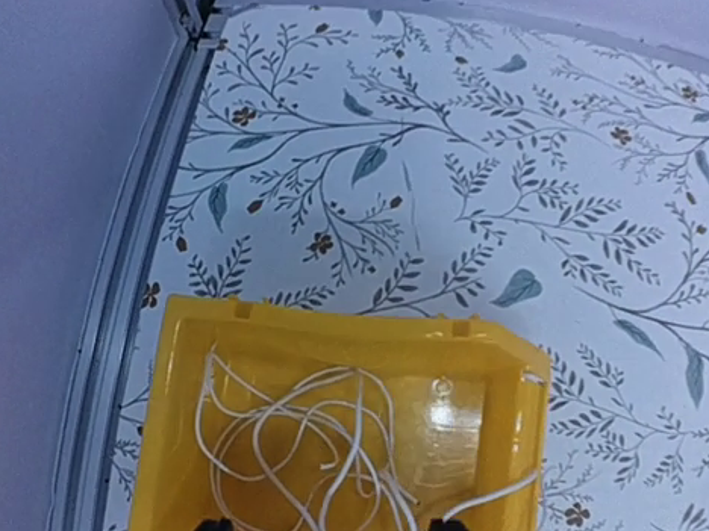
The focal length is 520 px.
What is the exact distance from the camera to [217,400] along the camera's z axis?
0.779ft

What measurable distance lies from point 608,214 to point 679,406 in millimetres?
128

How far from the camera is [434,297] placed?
28.7 cm

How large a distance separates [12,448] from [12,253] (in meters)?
0.12

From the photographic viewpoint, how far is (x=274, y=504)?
0.25 metres

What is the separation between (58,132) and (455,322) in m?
0.26

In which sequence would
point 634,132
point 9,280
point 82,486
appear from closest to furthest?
1. point 9,280
2. point 82,486
3. point 634,132

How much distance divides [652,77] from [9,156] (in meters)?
0.44

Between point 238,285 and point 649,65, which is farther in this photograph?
point 649,65

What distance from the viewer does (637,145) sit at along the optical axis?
32.0cm

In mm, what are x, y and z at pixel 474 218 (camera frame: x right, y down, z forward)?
(72, -28, 302)

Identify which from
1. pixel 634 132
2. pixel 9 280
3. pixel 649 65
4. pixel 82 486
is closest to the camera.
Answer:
pixel 9 280

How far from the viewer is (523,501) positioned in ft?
0.69

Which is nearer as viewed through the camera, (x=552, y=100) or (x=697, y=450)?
(x=697, y=450)

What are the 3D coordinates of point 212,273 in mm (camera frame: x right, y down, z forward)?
(-83, 4, 294)

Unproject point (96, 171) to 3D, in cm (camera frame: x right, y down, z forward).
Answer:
(-17.7, -6.6, 32.2)

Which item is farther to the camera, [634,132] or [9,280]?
[634,132]

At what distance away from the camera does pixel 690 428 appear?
10.15 inches

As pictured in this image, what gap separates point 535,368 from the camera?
230 millimetres

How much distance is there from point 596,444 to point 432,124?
21.9cm

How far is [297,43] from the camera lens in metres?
0.35

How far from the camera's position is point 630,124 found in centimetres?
32.5

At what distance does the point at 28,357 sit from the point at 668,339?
39.2 cm
